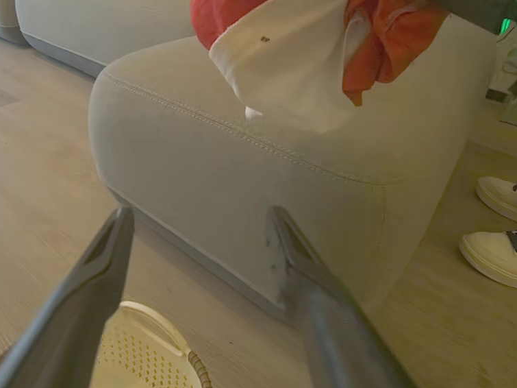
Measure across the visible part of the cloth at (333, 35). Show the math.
Actual span ≈ 14.5 cm
Edge pixels: (197, 35), (434, 35)
Apparent span = 434 - 197 = 237 px
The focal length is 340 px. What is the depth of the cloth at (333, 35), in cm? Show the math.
Distance = focal length · actual span / apparent span = 340 · 14.5 / 237 = 20.8 cm
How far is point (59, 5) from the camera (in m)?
1.232
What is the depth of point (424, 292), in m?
0.658
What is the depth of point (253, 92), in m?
0.216
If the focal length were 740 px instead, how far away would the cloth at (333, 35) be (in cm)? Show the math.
Distance = focal length · actual span / apparent span = 740 · 14.5 / 237 = 45.3 cm
